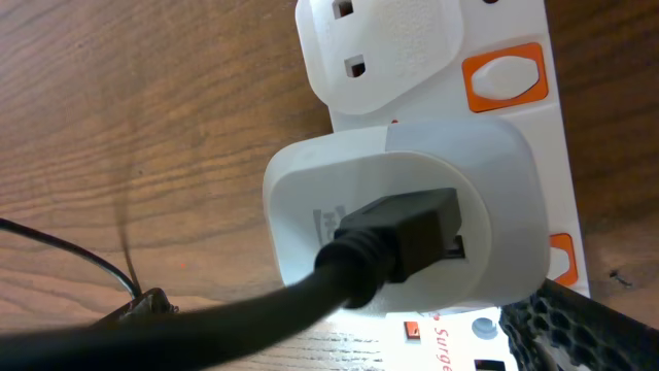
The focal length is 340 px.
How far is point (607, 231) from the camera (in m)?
0.106
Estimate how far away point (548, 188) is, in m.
0.093
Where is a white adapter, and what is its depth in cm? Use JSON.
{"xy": [346, 168], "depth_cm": 7.7}
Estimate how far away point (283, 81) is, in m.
0.144
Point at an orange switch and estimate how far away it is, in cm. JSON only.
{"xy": [513, 56], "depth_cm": 9.0}
